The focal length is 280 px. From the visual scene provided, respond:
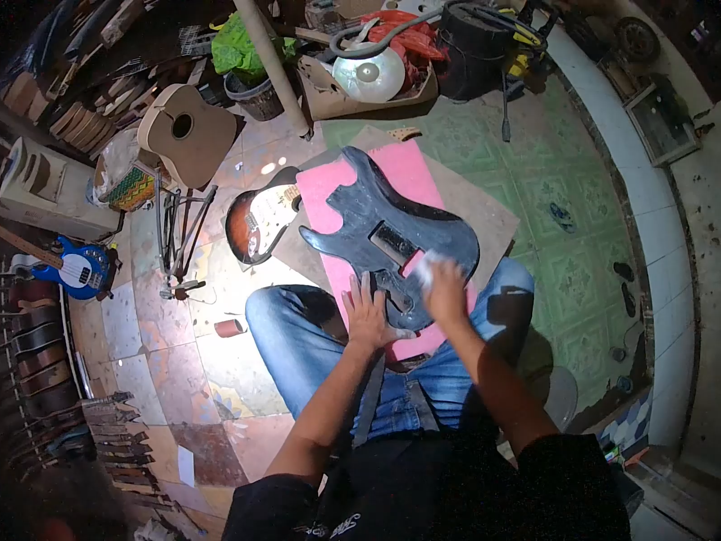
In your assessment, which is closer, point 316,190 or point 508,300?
point 508,300

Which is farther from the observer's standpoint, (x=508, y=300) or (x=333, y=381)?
(x=508, y=300)

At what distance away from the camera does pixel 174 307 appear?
1.078 metres

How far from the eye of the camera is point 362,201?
2.068 ft

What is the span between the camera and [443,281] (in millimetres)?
531

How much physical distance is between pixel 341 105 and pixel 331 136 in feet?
0.591

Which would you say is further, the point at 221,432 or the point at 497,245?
the point at 221,432

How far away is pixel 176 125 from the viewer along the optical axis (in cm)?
76.8

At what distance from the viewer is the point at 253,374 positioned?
1.043 metres

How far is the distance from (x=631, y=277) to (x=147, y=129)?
231.9cm

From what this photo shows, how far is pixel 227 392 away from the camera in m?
1.026

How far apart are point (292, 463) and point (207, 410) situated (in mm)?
1020

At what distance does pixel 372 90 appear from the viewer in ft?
3.115

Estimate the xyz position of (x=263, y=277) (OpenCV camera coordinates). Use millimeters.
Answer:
(-401, 26, 1100)

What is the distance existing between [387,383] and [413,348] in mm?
181

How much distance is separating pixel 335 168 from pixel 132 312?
129.0 centimetres

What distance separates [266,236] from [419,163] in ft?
2.131

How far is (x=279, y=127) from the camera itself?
45.17 inches

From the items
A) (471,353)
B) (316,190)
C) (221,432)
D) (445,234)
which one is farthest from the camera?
(221,432)

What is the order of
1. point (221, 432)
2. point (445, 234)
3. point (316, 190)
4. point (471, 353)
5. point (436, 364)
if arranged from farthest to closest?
1. point (221, 432)
2. point (316, 190)
3. point (445, 234)
4. point (436, 364)
5. point (471, 353)

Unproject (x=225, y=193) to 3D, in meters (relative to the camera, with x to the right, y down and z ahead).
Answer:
(-0.622, -0.356, 1.127)

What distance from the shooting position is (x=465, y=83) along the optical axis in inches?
39.63

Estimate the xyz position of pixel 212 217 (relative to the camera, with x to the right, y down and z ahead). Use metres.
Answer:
(-0.675, -0.247, 1.118)
